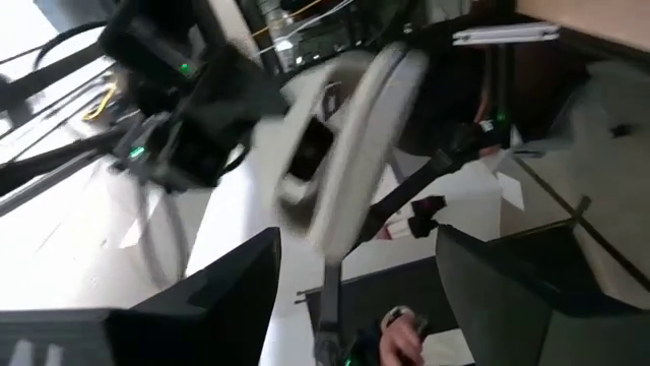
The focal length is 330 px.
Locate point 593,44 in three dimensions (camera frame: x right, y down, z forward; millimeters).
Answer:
(331, -175, 413)

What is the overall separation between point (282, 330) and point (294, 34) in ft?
9.645

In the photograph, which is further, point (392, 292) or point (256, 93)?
point (392, 292)

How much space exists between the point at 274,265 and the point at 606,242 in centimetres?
224.2

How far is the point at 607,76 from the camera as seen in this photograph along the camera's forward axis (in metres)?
1.115

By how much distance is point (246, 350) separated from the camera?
0.075 metres

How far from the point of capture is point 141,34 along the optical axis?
201 mm

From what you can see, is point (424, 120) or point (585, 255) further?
point (585, 255)

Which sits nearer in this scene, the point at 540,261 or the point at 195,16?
the point at 195,16

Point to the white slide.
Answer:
(355,154)

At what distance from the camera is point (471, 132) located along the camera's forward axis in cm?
71.2

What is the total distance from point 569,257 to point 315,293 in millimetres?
1527

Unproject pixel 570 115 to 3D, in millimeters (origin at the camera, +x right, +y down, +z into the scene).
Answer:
(890, -252, 1219)

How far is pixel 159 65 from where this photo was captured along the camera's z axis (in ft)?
0.699

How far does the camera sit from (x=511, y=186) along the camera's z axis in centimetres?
267.0

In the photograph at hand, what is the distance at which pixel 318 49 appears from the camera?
327.4 cm

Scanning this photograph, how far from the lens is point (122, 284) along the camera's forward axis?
2.440m

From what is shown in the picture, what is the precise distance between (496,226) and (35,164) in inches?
125.18
